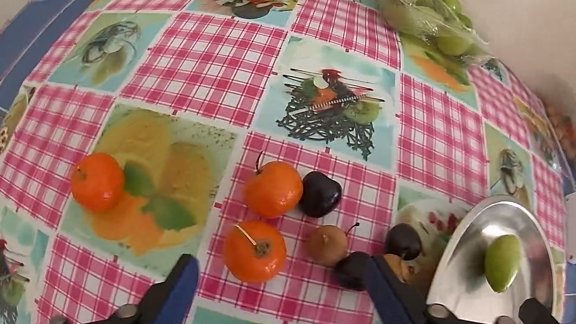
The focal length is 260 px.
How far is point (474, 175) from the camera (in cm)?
21.8
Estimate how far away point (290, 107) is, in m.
0.208
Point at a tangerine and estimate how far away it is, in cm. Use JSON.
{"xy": [254, 247], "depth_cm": 13.8}
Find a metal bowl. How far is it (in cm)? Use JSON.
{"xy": [461, 288], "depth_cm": 17.8}
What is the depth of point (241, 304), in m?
0.157
